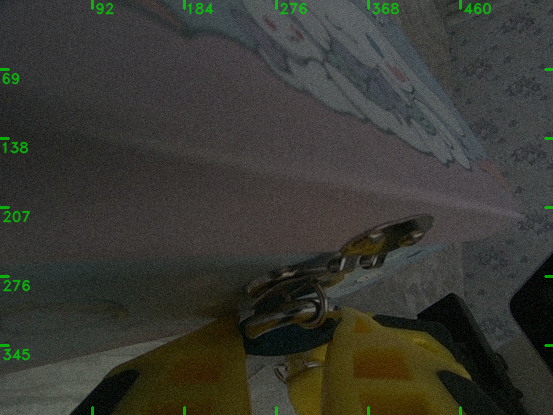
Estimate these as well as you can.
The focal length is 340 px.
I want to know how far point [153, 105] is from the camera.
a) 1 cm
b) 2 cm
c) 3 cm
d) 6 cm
c
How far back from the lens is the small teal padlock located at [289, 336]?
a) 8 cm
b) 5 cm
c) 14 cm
a
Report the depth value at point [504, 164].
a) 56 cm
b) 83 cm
a
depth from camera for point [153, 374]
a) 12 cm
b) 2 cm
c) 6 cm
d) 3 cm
c
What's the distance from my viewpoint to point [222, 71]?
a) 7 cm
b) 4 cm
b
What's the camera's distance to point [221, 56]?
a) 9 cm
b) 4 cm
b
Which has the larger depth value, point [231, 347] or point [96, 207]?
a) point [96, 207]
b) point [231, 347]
b
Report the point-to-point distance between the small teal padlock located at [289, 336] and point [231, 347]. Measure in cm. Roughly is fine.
2 cm.
